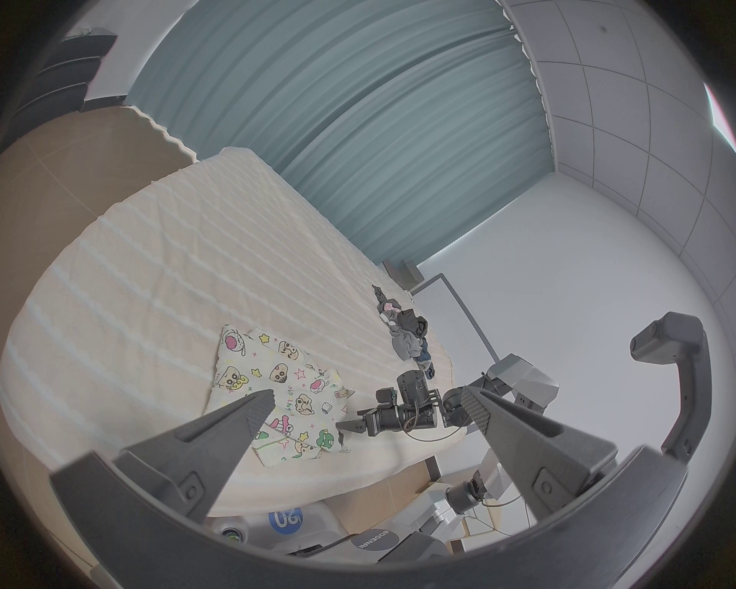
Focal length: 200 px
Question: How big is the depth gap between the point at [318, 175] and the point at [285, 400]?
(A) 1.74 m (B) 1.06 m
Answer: (B)

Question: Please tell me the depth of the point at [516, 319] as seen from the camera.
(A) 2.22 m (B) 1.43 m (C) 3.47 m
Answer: (B)

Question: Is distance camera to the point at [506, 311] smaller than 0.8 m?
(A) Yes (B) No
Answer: (B)

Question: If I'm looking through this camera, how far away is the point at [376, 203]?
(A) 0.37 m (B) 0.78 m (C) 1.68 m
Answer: (C)

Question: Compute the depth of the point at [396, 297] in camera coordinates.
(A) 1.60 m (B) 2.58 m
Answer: (A)

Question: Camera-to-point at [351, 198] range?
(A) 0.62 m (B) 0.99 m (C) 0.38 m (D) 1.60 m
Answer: (D)

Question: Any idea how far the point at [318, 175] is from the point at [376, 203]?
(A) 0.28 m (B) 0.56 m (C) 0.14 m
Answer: (B)

